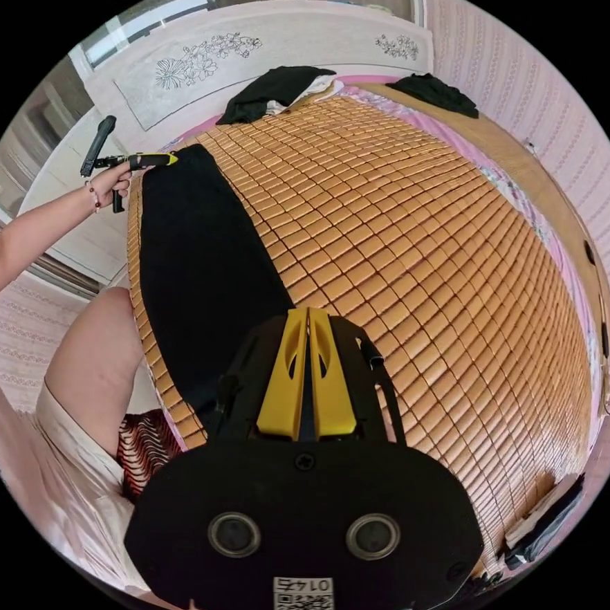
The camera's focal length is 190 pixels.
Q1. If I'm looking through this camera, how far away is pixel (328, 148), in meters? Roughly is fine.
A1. It's roughly 0.35 m from the lens.

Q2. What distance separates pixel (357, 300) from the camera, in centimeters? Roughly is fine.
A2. Close to 24 cm.

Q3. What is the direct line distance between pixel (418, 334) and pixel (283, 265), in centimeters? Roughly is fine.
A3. About 20 cm.

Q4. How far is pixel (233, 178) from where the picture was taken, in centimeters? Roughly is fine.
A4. Approximately 34 cm.

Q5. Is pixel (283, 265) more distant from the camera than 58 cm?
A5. No.

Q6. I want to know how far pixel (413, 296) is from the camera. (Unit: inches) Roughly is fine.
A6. The camera is 9 in from pixel (413, 296).

